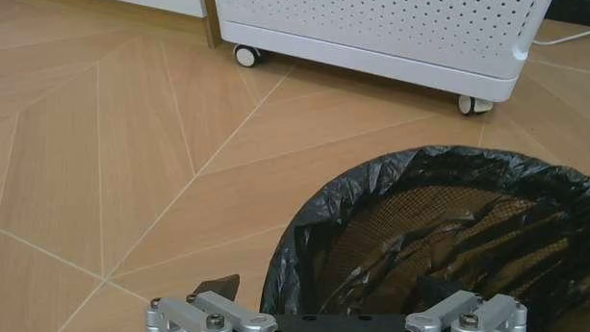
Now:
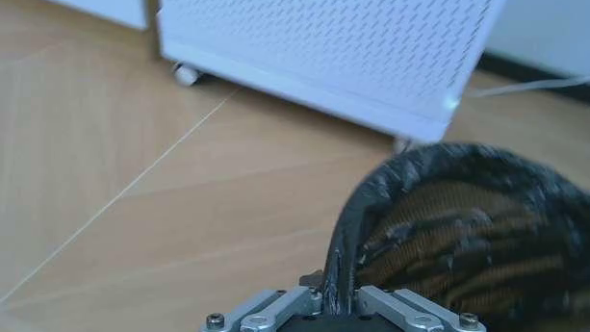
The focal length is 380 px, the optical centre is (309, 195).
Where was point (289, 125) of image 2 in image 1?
[347, 96]
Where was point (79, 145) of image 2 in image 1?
[157, 132]
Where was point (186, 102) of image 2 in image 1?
[248, 82]
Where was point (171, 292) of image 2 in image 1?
[251, 259]
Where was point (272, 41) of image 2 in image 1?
[326, 14]
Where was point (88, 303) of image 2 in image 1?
[181, 271]
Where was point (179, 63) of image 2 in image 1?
[238, 45]
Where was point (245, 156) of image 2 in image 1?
[307, 130]
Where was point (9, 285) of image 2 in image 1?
[117, 257]
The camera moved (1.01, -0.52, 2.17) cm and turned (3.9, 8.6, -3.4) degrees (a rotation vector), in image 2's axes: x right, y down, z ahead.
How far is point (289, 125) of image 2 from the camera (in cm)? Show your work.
In image 1: (347, 96)
Lens distortion: small
With the camera's turn undone = (347, 96) rotated by (-3.9, -8.6, 3.4) degrees = (295, 124)
Shift in x = 295 − 289 = 6 px, too small to triangulate
Estimated depth ≈ 71.3 cm
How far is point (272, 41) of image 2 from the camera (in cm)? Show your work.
In image 1: (326, 14)
Lens distortion: small
With the camera's turn undone = (326, 14) rotated by (-3.9, -8.6, 3.4) degrees = (279, 44)
Shift in x = 279 − 272 = 7 px, too small to triangulate
Estimated depth ≈ 64.1 cm
